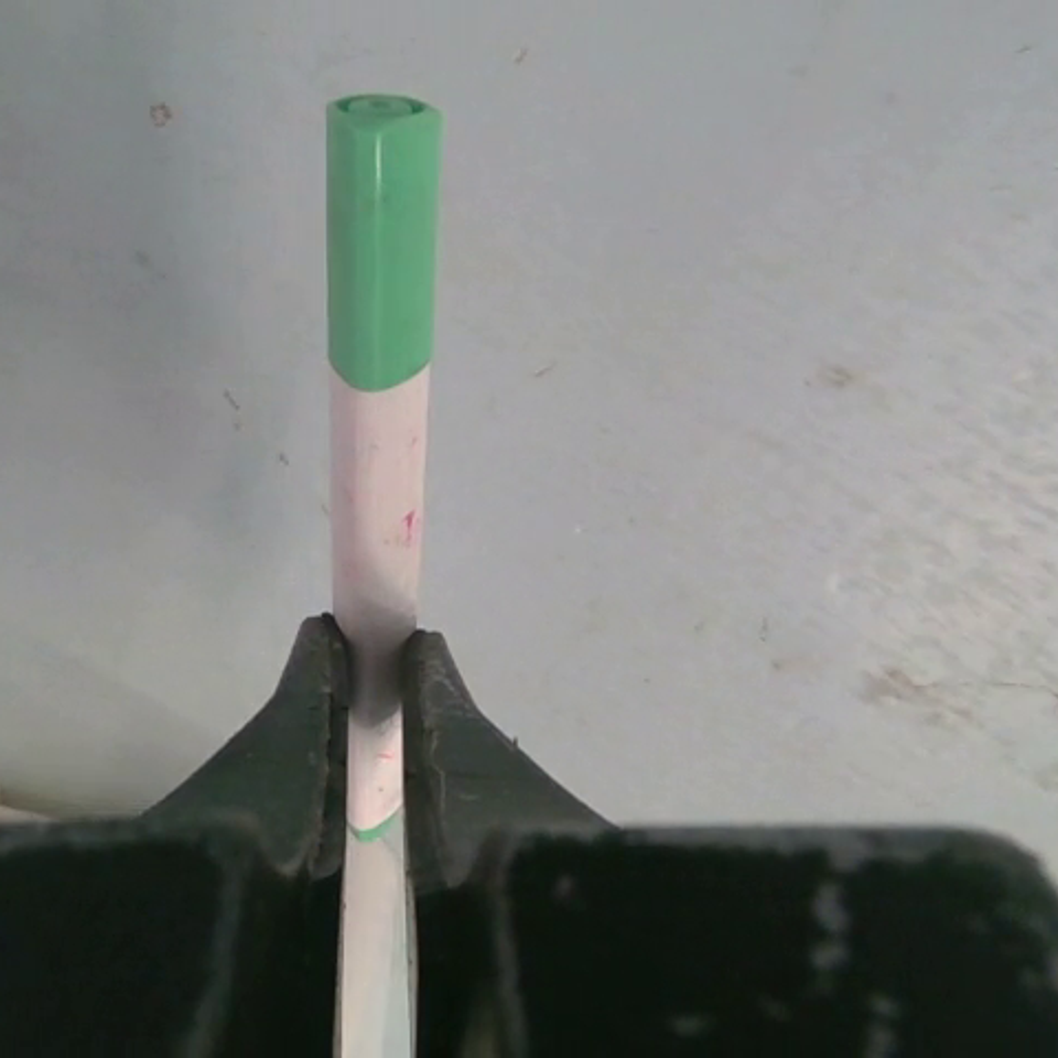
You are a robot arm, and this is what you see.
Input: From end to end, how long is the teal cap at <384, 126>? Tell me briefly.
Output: Best guess, 0.031 m.
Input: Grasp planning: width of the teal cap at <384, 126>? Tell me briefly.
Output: 0.012 m
